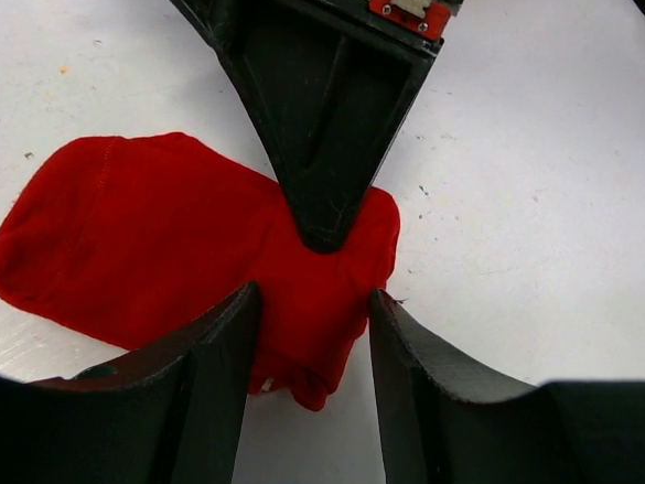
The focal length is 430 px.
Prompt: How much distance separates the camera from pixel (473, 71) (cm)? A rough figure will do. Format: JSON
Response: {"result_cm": 28}

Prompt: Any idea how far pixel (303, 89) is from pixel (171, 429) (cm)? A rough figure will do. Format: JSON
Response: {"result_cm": 11}

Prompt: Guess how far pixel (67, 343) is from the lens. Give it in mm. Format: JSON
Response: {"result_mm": 143}

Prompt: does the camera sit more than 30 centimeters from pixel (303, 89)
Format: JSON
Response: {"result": false}

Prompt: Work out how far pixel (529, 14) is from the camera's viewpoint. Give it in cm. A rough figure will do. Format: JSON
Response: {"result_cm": 33}

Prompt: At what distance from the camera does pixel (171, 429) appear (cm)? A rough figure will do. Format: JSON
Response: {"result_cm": 7}

